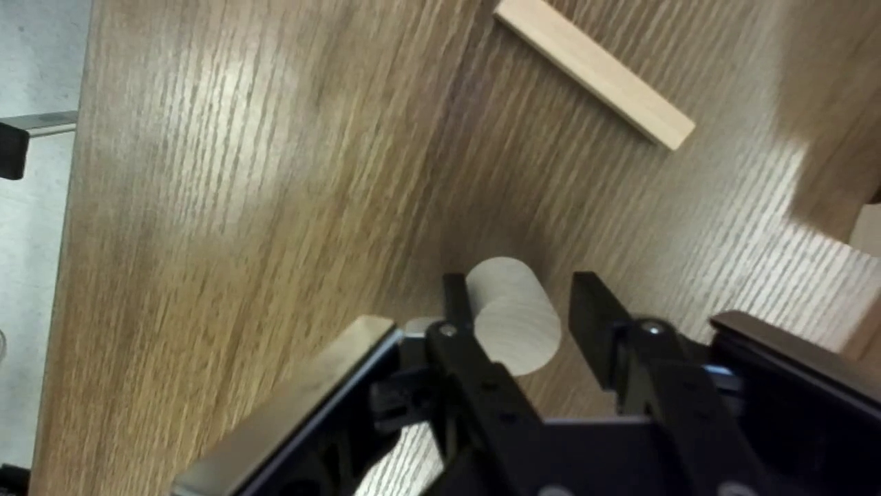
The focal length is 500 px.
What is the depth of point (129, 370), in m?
0.195
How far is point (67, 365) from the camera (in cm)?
19.3
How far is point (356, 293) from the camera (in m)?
0.189
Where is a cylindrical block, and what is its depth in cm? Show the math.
Pixel: (518, 335)
Endpoints: (481, 262), (541, 368)
Apparent size = √((541 - 481)² + (368 - 262)²) = 122 px
Actual size ≈ 4.2 cm
Distance = focal length · actual size / apparent size = 500 · 4.2 / 122 = 17.2 cm
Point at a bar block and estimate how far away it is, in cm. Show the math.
Pixel: (599, 72)
Endpoints: (581, 84), (608, 51)
Apparent size = √((608 - 581)² + (84 - 51)²) = 43 px
Actual size ≈ 1.2 cm
Distance = focal length · actual size / apparent size = 500 · 1.2 / 43 = 14.0 cm
